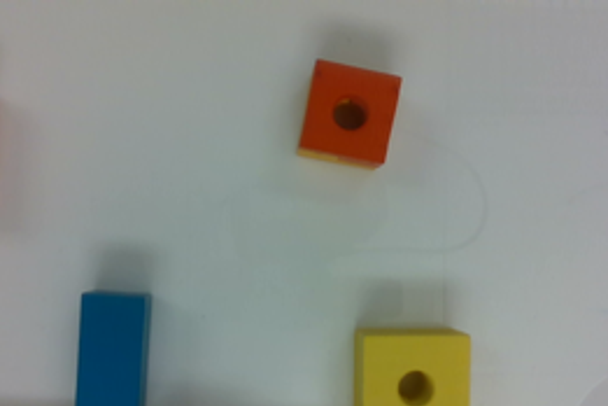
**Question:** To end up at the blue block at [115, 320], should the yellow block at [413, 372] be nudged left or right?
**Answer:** left

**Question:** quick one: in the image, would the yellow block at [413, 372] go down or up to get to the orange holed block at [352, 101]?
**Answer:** up

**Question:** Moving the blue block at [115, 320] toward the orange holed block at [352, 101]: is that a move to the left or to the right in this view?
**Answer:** right

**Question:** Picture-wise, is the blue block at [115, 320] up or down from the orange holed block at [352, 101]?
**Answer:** down

